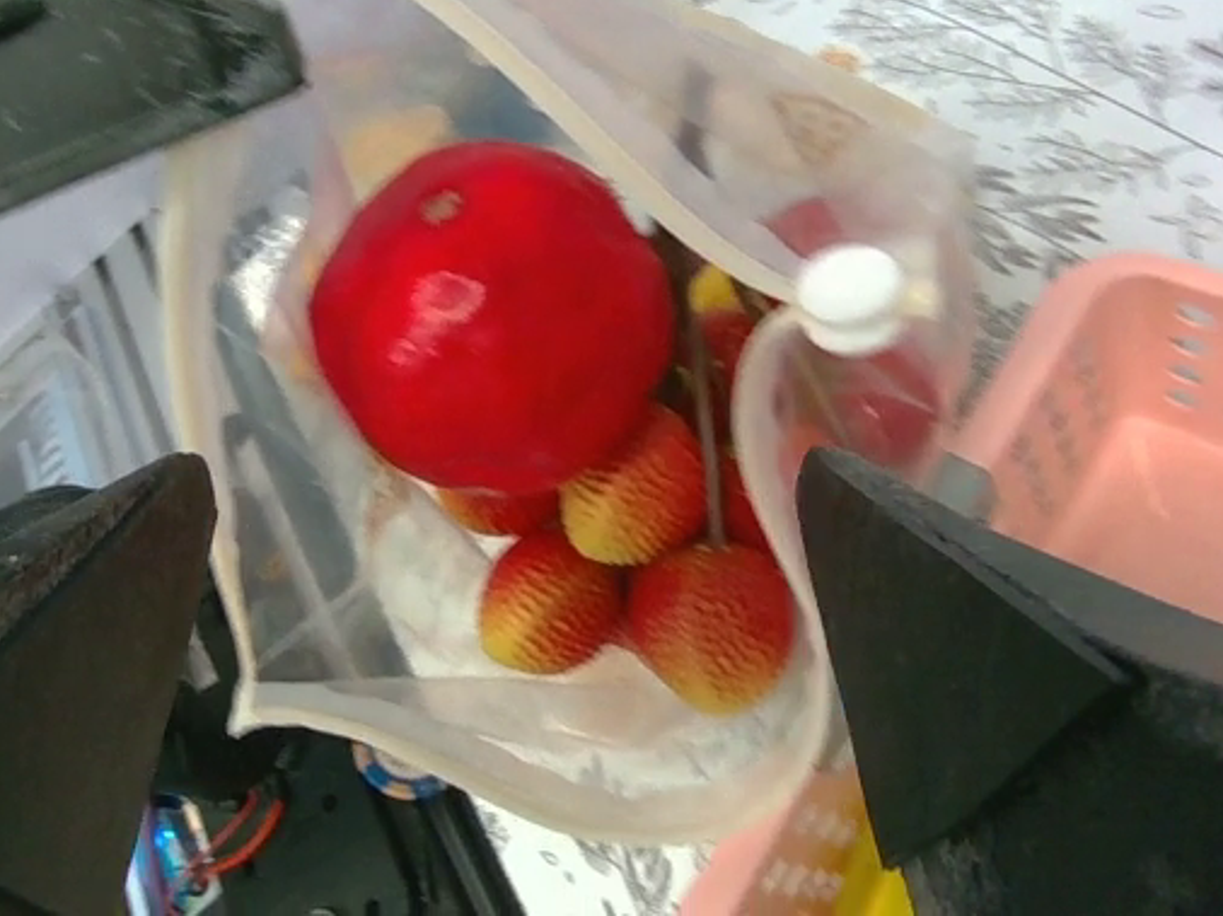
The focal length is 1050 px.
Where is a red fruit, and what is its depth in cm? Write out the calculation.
Position in the image: (494, 325)
Opposite edges: (392, 183), (595, 462)
Size in pixels = sqrt((595 - 392)**2 + (462 - 183)**2) = 345 px
True size ~ 7.0 cm
Depth = focal length * true size / size in pixels = 1050 * 7.0 / 345 = 21.3 cm
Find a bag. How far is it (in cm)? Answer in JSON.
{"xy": [472, 35], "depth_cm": 15.7}
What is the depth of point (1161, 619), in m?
0.085
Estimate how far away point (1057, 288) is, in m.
0.253
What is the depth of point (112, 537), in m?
0.113
